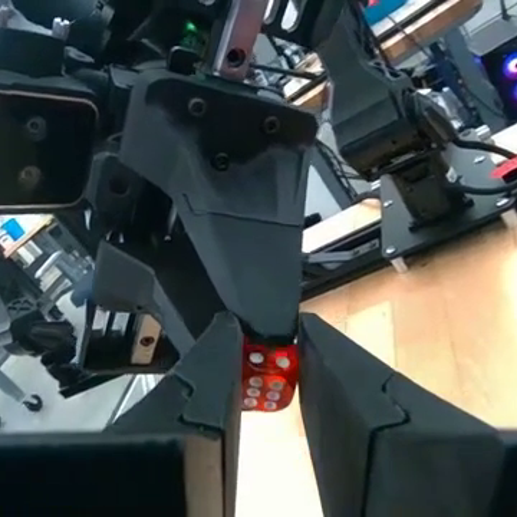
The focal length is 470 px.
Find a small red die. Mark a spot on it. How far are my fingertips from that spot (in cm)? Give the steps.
Where the fingertips would meet: pixel (273, 334), depth: about 10.9 cm
Small red die: pixel (270, 376), depth: about 10.6 cm
Ahead = object depth - fingertip depth = 10.6 - 10.9 = -0.3 cm
Right of the fingertips: about -0.1 cm
Down from the fingertips: about 0.9 cm
Straight-line distance = sqrt(ahead^2 + right^2 + down^2) = sqrt((-0.3)^2 + (-0.1)^2 + 0.9^2) = 1.0 cm
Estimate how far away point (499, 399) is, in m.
0.29
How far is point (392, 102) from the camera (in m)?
0.40
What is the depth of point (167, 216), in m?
0.17
